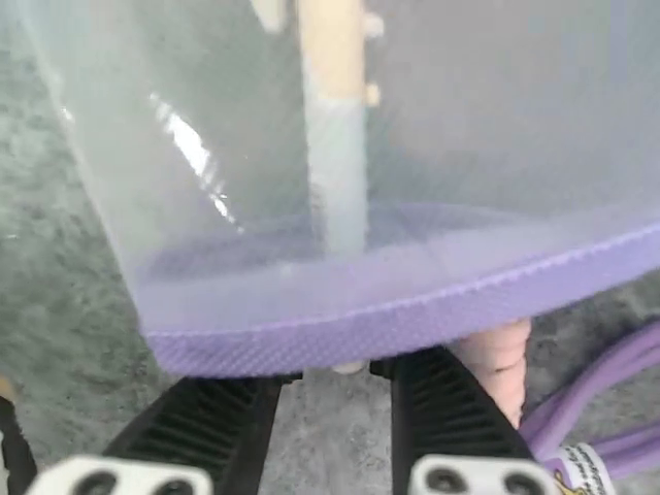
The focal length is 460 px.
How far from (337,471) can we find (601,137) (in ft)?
0.377

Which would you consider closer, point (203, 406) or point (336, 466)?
point (203, 406)

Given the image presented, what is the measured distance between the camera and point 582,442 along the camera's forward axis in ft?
0.441

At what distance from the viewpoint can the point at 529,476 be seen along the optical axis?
75 mm

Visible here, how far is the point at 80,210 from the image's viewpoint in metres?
0.109

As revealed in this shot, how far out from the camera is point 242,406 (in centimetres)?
9.6

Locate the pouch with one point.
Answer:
(392, 325)

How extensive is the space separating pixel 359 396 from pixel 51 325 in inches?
3.24

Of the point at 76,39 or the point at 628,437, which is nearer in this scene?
the point at 76,39

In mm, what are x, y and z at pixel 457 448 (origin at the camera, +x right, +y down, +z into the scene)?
(21, 37, 85)

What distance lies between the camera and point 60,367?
0.124m

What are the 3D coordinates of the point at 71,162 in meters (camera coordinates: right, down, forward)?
(-0.060, -0.019, 0.105)

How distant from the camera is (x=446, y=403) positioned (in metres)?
0.097

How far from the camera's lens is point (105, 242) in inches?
4.41

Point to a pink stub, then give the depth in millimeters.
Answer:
[495,356], 116 millimeters

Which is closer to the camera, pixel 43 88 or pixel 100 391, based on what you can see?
pixel 43 88

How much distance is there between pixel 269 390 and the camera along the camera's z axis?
0.353ft

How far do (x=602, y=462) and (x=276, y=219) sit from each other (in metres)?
0.117

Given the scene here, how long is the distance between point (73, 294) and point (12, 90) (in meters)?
0.048
